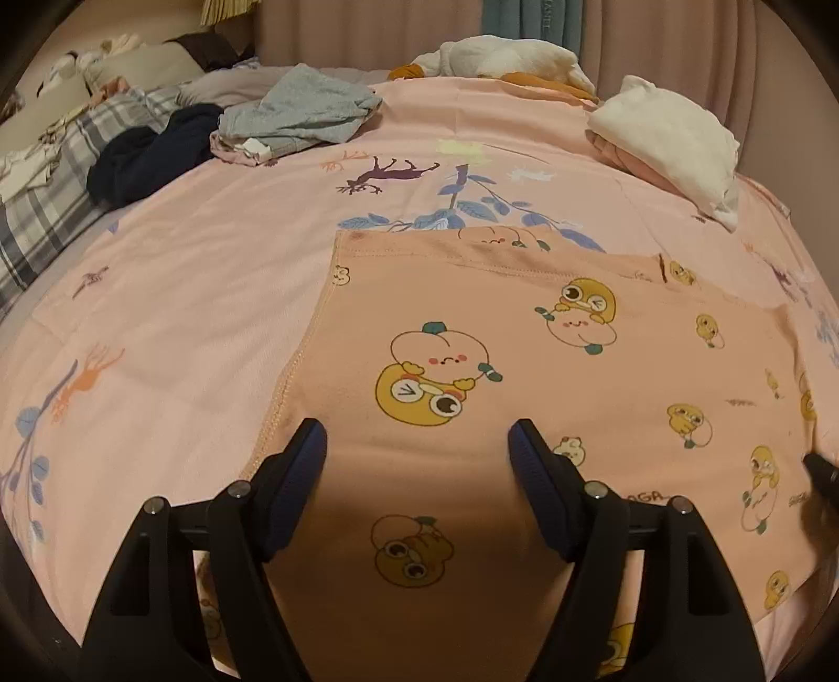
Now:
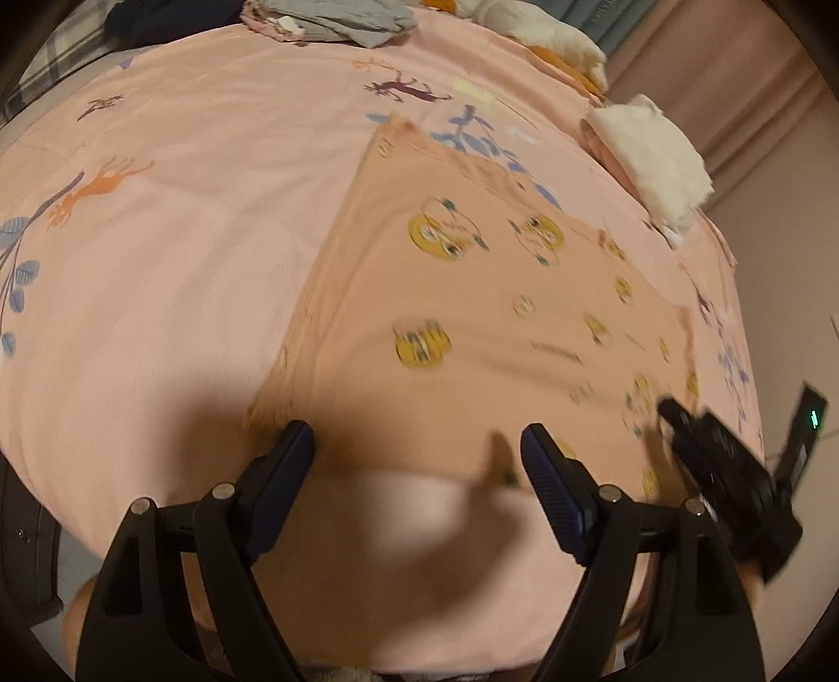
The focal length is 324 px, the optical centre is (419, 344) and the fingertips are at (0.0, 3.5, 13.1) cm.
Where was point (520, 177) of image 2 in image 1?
[538, 231]
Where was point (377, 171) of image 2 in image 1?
[336, 307]
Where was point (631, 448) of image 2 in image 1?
[757, 552]
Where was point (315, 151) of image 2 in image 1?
[276, 295]
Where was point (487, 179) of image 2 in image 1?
[489, 258]
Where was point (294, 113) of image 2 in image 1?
[256, 250]
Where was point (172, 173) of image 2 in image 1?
[137, 363]
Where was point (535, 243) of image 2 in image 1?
[577, 324]
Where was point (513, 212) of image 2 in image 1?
[538, 290]
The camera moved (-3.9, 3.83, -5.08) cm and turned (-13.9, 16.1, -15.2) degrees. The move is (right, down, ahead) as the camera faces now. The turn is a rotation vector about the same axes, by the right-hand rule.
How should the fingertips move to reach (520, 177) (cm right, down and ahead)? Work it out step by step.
Match in image 1: (538, 231)
Lens distortion: significant, but it mostly cancels in the depth
Without the rotation = (538, 231) rotated by (13.9, -16.1, 15.2) degrees = (486, 173)
Shift in x = 486 − 520 = -34 px
Pixels from centre = 486 − 419 = 67 px
Depth = (focal length × move right − pixels from centre × move ahead) ÷ shift = (324 × (-3.9) − 67 × (-5.08)) ÷ (-34) = (-1263.6 − (-340.36)) ÷ (-34) = -923.24 ÷ (-34) = 27.2 cm
Right of the camera ≈ 9.7 cm
Down from the camera ≈ -16.2 cm
Offset = (right, down, depth) − fingertips = (9.7, -16.2, 27.2) − (0.0, 3.5, 13.1) = (9.7, -19.7, 14.1) cm
Between the fingers? no
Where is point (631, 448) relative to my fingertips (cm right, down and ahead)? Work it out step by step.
Match in image 1: (757, 552)
Lens distortion: too large to triangulate
Depth by eye ≈ 16.8 cm
Right of the camera ≈ 13.7 cm
Down from the camera ≈ 6.7 cm
Offset = (right, down, depth) − fingertips = (13.7, 6.7, 16.8) − (0.0, 3.5, 13.1) = (13.7, 3.2, 3.7) cm
Between the fingers? no
